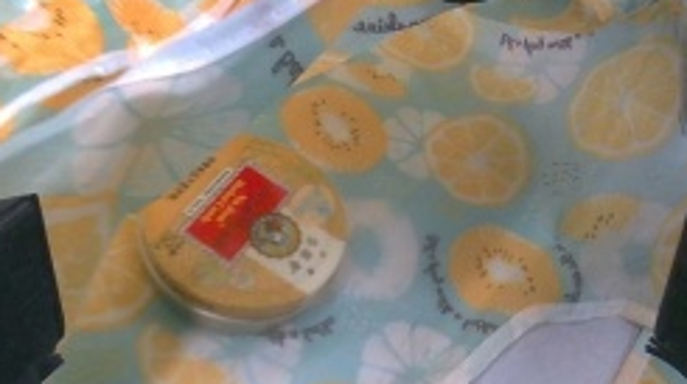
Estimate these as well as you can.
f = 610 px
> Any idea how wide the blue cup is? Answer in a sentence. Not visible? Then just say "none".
none
